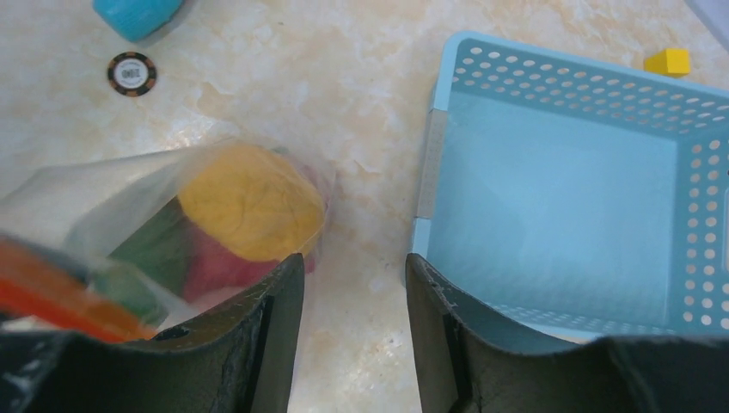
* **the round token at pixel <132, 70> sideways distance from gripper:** 0.198 m left
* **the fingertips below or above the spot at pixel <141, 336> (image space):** above
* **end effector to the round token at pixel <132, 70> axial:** 0.219 m
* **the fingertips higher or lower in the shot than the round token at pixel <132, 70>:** lower
